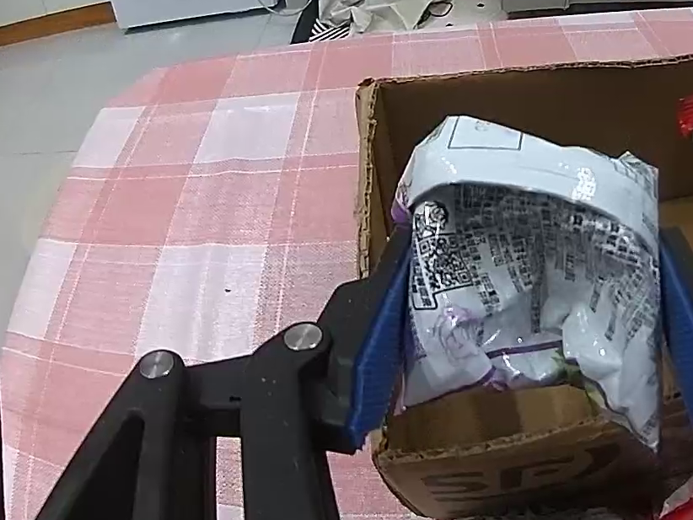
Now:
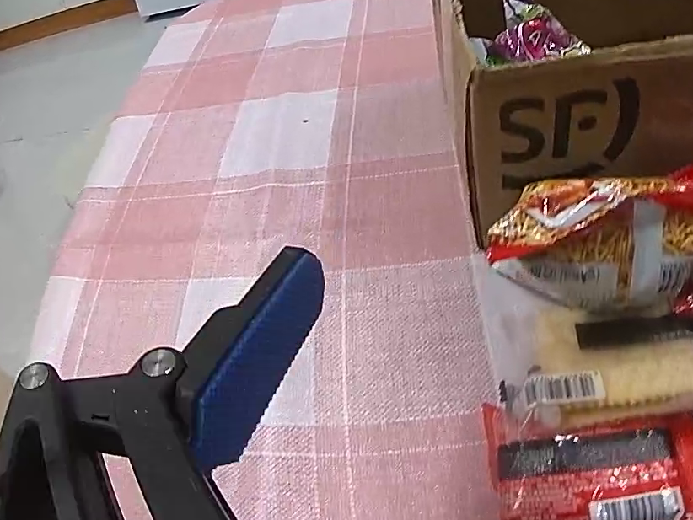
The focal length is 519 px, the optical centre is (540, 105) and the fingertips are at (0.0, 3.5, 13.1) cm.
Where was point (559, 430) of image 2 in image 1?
out of view
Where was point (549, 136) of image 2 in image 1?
[493, 483]
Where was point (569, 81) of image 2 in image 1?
[519, 459]
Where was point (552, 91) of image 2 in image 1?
[494, 467]
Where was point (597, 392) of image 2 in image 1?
out of view
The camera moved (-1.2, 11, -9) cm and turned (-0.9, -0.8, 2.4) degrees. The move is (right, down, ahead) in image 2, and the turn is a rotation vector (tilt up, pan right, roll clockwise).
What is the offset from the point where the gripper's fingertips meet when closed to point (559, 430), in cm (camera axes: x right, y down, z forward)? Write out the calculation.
In image 1: out of view, so can't triangulate
Estimated depth ≈ 16.8 cm
Right of the camera ≈ 0.7 cm
Down from the camera ≈ 12.3 cm
From the fingertips = (right, down, depth) − fingertips = (0.7, 12.3, 16.8) − (0.0, 3.5, 13.1) = (0.7, 8.8, 3.7) cm
Between the fingers? no
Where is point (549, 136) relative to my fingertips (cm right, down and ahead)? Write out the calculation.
In image 1: (493, 483)
Lens distortion: too large to triangulate
Estimated depth ≈ 23.0 cm
Right of the camera = (x − centre x) × depth / focal length = (549 − 540) × 23.0 / 519 = 0.4 cm
Down from the camera = (y − centre y) × depth / focal length = (136 − 105) × 23.0 / 519 = 1.4 cm
From the fingertips = (right, down, depth) − fingertips = (0.4, 1.4, 23.0) − (0.0, 3.5, 13.1) = (0.4, -2.1, 9.9) cm
Between the fingers? no
